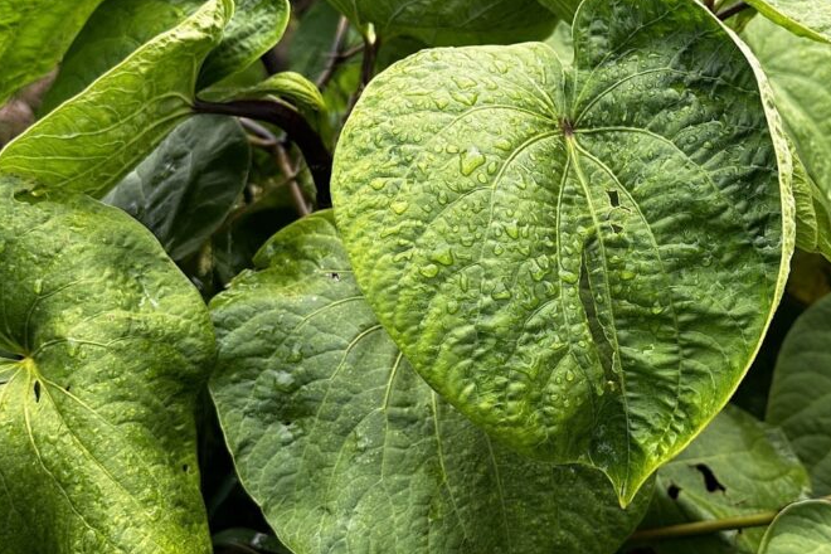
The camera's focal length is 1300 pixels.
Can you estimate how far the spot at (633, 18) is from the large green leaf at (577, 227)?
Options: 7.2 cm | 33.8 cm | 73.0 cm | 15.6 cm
7.2 cm
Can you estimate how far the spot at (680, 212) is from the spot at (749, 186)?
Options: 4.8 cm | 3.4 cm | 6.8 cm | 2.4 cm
2.4 cm
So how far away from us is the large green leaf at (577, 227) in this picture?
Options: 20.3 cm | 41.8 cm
41.8 cm
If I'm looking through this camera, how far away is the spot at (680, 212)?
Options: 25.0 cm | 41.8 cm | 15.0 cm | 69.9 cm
41.8 cm
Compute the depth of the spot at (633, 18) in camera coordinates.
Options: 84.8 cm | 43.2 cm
43.2 cm
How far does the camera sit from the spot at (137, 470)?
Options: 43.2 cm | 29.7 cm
43.2 cm
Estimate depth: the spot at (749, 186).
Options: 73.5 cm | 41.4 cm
41.4 cm
